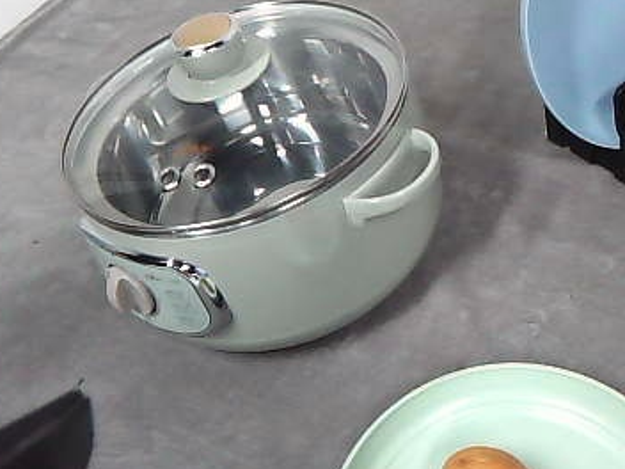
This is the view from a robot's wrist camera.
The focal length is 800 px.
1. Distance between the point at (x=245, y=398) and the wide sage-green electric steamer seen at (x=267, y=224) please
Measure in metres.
0.143 metres
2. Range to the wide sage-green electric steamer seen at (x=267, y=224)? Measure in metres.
0.468 metres
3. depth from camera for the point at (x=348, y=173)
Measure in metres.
0.477 metres
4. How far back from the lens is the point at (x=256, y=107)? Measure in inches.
22.5 inches
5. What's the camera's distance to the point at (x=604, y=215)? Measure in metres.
0.566 metres
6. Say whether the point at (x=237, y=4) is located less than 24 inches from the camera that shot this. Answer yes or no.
No
